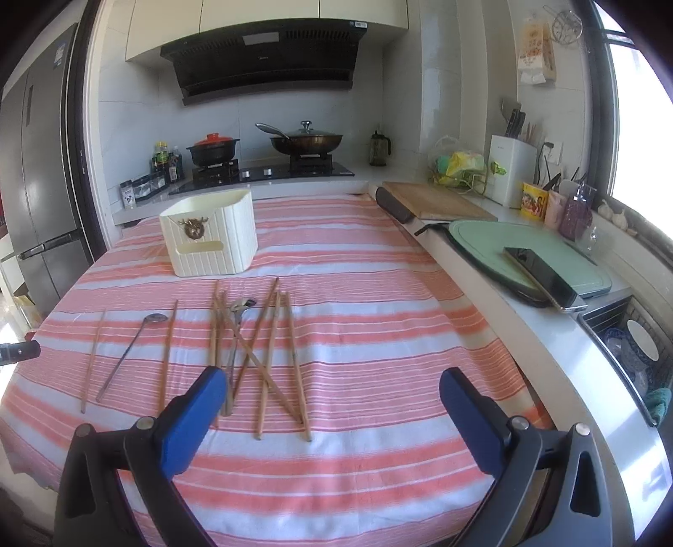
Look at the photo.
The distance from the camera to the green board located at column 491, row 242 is 38.4 cm.
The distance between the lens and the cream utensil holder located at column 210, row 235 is 38.5 cm.
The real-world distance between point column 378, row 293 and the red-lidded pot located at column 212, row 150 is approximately 96.3 cm.
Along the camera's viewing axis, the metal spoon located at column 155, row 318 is 32.2 cm out.
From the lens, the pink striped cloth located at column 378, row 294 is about 38.0 cm away.
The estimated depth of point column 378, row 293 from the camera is 38.0 cm.
